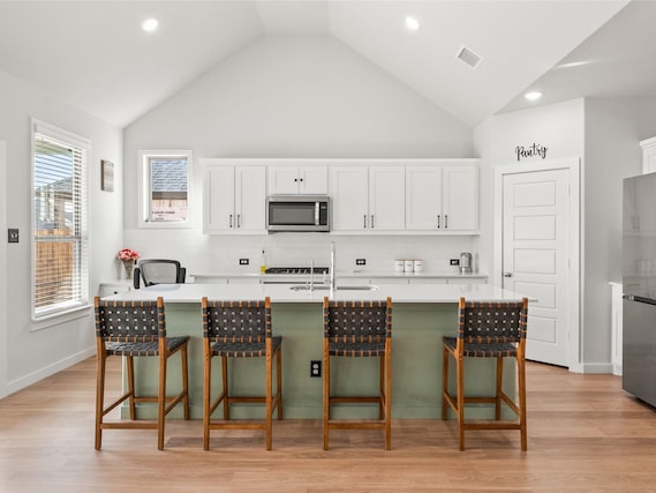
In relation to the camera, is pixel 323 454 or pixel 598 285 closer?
pixel 323 454

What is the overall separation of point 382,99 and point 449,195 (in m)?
1.54

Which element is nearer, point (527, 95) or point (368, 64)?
point (527, 95)

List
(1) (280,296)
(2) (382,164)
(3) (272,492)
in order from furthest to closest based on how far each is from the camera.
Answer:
(2) (382,164) > (1) (280,296) > (3) (272,492)

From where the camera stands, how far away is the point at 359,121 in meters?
6.04

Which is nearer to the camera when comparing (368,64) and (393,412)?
(393,412)

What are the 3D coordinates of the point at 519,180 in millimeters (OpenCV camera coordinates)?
(2100, -721, 5042)

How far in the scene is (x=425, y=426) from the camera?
3.22 metres

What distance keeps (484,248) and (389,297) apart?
119 inches

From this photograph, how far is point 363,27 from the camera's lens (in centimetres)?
516

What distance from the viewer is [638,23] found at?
3.04 meters

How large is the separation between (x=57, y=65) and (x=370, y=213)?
3.52 m

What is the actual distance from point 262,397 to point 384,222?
3.01 metres

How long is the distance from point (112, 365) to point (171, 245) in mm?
1720

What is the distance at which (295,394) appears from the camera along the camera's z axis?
11.2 feet

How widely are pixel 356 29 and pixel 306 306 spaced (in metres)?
3.56

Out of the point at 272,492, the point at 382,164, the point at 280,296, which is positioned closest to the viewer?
the point at 272,492

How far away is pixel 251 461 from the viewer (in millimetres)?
2779

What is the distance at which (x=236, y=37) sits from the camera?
5.69 m

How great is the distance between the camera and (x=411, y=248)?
6016mm

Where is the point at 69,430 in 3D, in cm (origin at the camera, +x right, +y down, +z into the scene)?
(-177, 126, 326)

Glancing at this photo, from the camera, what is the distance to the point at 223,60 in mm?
6069

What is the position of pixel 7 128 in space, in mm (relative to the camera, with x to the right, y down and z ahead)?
(-2719, -999, 4042)
